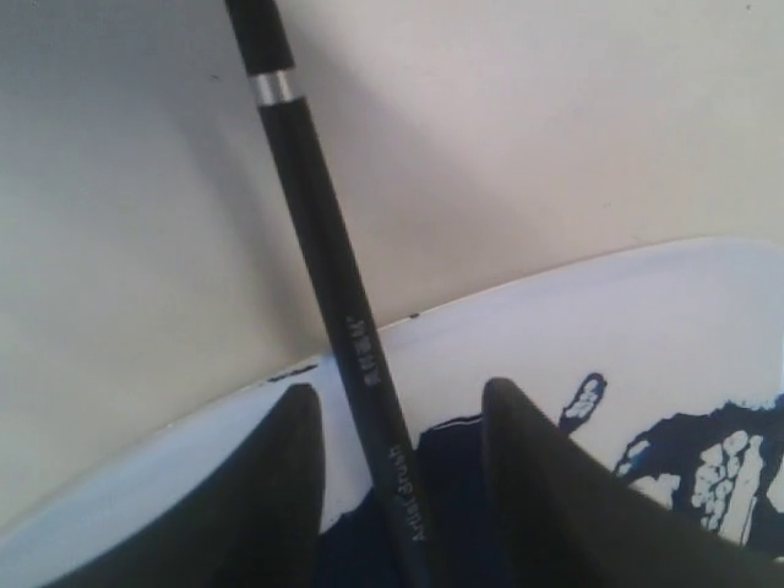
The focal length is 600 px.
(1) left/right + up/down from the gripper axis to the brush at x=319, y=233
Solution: 1.6 cm to the left / 3.6 cm up.
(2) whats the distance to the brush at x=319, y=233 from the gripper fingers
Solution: Roughly 4.5 cm.
